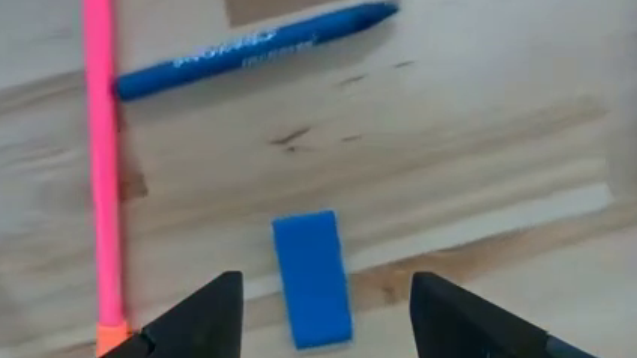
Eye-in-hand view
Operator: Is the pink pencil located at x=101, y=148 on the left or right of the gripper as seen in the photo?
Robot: Left
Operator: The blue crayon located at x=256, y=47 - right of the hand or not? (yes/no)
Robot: No
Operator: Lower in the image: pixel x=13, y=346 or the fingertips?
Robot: Pixel x=13, y=346
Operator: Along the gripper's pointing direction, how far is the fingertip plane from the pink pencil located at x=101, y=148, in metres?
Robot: 0.053 metres
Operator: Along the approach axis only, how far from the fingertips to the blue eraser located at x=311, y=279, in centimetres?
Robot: 5.0 centimetres
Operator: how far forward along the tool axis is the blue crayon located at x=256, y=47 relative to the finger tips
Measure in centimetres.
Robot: 5.9 centimetres
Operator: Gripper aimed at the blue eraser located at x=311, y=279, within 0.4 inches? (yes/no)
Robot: No
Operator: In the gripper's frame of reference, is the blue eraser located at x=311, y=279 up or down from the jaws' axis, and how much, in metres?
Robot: 0.022 metres down
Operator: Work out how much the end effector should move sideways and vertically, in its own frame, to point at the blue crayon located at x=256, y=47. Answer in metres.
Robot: 0.021 metres to the left, then 0.052 metres up
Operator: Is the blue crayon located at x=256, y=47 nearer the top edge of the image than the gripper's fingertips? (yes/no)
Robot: Yes
